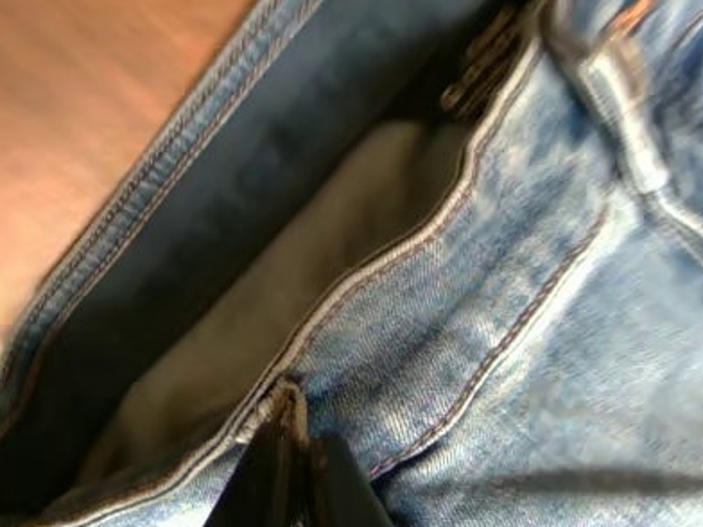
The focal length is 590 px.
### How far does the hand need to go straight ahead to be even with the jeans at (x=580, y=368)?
3.2 in

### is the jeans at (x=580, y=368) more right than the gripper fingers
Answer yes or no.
yes

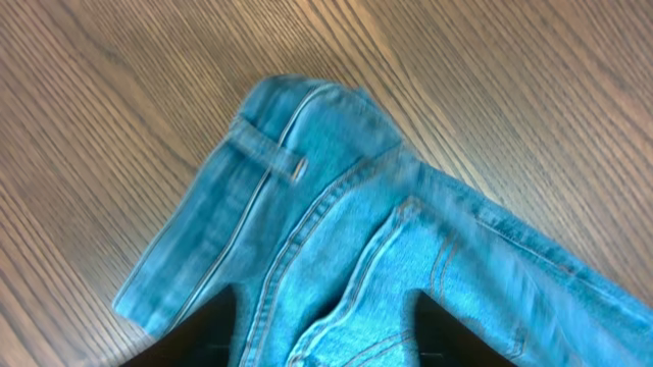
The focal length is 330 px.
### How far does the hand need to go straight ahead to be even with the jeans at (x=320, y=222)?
4.3 in

